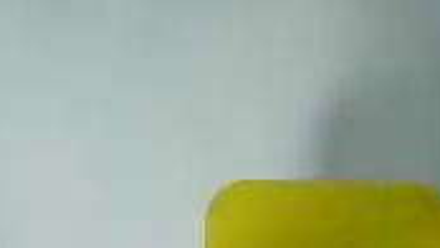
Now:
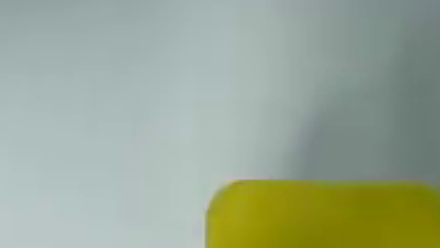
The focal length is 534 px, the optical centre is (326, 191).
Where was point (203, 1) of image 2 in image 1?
[76, 40]
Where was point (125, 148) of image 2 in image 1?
[4, 168]
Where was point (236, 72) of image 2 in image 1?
[92, 112]
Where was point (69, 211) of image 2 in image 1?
out of view
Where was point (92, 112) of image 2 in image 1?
out of view
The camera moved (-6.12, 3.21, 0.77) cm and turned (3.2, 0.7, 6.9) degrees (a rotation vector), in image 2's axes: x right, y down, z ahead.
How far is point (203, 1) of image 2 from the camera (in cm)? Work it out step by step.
In image 1: (76, 40)
Lens distortion: too large to triangulate
Depth: about 17.8 cm
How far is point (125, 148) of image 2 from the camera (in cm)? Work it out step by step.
In image 1: (4, 168)
Lens distortion: too large to triangulate
Depth: about 17.7 cm
